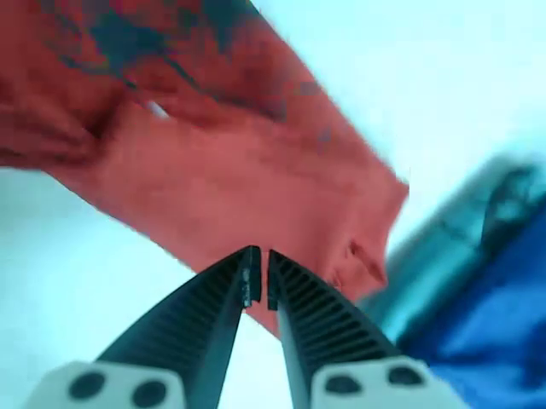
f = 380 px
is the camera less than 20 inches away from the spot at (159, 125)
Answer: yes
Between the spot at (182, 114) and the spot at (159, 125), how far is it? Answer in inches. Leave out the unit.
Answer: 0.5
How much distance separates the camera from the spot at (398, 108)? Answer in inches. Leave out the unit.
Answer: 7.0
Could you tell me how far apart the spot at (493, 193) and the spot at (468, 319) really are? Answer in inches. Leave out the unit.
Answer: 2.3
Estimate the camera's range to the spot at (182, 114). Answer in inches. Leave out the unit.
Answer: 6.8
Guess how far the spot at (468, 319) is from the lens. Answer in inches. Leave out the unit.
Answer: 6.8
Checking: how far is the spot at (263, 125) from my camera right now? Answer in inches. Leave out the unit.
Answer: 6.9
